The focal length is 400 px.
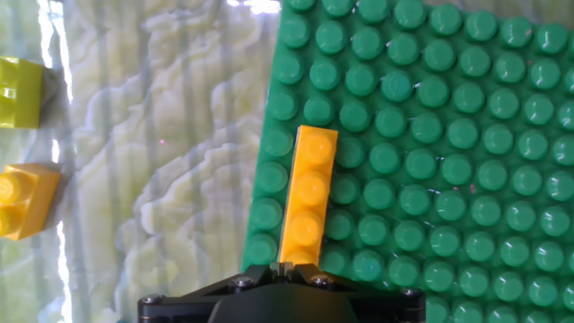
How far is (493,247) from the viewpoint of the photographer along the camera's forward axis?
351 millimetres

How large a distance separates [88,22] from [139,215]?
195 mm

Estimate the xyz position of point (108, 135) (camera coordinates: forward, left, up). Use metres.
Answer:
(0.402, 0.179, 0.023)

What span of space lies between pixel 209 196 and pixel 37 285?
0.19 m

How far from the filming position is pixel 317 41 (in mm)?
343

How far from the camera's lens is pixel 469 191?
1.169 ft

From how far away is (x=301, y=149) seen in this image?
1.050 feet

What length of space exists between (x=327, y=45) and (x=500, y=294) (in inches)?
10.24

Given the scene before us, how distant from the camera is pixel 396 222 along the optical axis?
35.4 centimetres

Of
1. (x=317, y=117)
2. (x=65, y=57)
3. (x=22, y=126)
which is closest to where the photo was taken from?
(x=317, y=117)

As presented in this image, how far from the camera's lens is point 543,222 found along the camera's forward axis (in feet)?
1.17

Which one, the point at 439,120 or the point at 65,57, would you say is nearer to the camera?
the point at 439,120

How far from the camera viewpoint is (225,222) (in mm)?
409

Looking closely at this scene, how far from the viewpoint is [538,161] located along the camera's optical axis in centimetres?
35.7

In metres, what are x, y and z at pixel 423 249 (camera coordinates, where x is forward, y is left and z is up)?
(0.355, -0.117, -0.080)

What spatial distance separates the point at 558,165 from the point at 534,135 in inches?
1.42

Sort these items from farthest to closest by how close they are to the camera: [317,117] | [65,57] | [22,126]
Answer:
[65,57] > [22,126] > [317,117]

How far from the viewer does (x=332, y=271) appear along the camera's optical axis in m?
0.34

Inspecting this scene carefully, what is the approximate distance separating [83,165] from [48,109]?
6.4 centimetres

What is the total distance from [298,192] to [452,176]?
0.14 meters

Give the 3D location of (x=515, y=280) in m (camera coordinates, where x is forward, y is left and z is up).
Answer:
(0.350, -0.194, -0.105)

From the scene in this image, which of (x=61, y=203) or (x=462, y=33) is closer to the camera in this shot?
(x=462, y=33)
